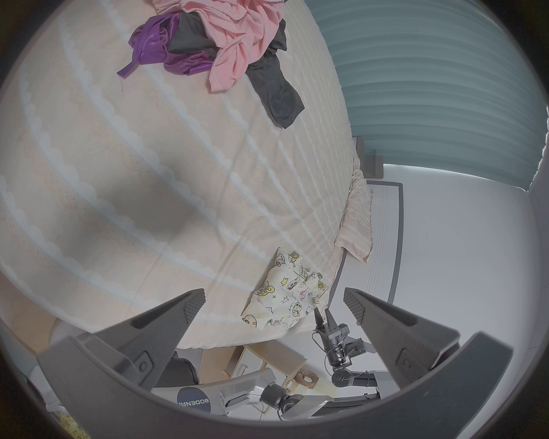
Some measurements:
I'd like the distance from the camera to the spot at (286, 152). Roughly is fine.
13 in
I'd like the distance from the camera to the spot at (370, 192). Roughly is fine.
50 in
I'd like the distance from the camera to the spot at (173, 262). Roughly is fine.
7 in
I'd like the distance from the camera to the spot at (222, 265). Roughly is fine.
10 in
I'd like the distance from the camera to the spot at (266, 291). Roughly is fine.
12 in
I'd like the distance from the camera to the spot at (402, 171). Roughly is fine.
48 in
